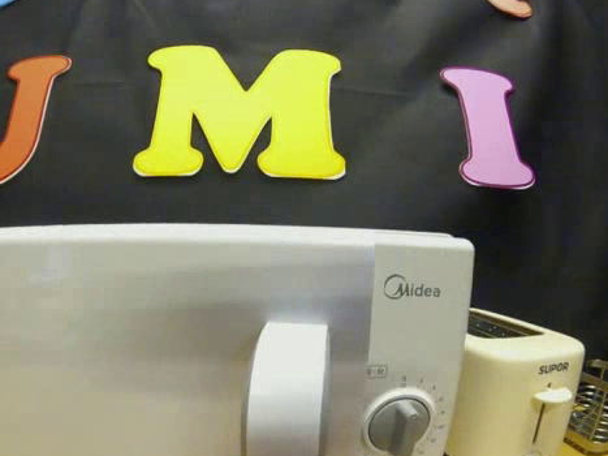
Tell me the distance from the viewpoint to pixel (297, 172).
0.651 meters
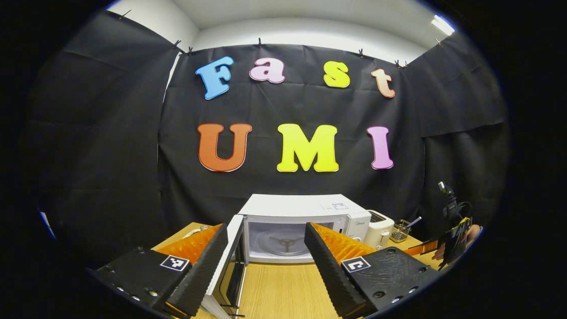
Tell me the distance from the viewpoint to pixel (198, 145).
0.779 meters
